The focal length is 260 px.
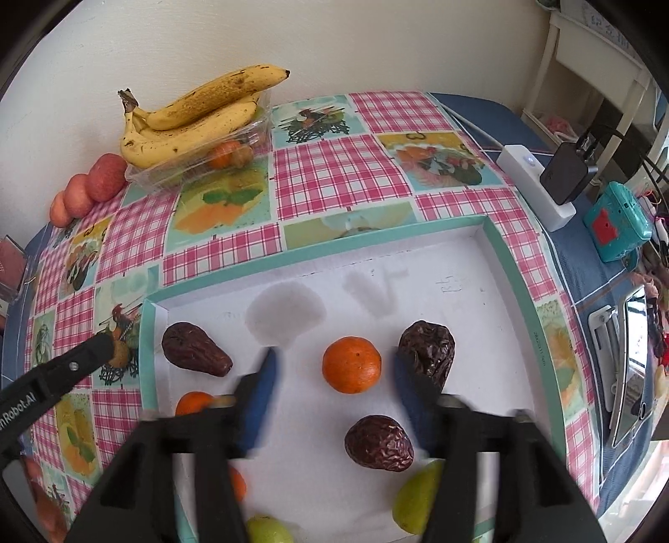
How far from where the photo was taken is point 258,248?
208 mm

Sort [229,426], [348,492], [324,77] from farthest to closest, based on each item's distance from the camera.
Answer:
[324,77], [348,492], [229,426]

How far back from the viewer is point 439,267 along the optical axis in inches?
7.60

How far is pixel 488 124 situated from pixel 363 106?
199 mm

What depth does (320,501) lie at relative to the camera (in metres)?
0.131

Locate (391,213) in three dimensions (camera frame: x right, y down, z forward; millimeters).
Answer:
(50, -64, 212)

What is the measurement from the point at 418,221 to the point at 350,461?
0.196 m

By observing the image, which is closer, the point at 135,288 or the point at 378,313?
the point at 378,313

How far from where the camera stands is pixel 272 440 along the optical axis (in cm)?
15.1

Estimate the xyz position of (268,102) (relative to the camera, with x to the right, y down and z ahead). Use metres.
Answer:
(-0.071, -0.201, 0.221)

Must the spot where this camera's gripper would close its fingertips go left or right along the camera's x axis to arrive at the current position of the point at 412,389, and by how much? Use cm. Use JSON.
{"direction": "right", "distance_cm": 2.6}

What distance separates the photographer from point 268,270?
0.605 ft

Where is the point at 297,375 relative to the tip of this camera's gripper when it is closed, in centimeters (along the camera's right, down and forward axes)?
(-2.6, 2.4, 4.0)

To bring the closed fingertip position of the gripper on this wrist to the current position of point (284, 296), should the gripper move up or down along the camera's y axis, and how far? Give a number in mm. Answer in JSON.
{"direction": "up", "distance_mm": 29}

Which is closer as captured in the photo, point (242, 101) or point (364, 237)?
point (364, 237)

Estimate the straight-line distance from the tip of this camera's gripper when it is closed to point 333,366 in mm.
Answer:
19

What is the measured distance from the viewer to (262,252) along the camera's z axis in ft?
0.681

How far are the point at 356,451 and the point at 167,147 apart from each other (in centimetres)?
31.6

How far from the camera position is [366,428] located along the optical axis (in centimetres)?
12.9

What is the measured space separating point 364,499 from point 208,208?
0.290m

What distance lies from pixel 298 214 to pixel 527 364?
231mm

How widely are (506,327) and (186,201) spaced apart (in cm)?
33.8

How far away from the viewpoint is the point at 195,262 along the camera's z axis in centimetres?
20.9

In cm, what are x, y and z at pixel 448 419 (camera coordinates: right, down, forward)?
(3.4, 3.9, 6.3)

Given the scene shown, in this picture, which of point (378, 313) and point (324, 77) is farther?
point (324, 77)

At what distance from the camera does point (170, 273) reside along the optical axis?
20.8cm

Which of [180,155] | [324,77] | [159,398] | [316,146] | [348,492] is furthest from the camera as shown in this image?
[324,77]
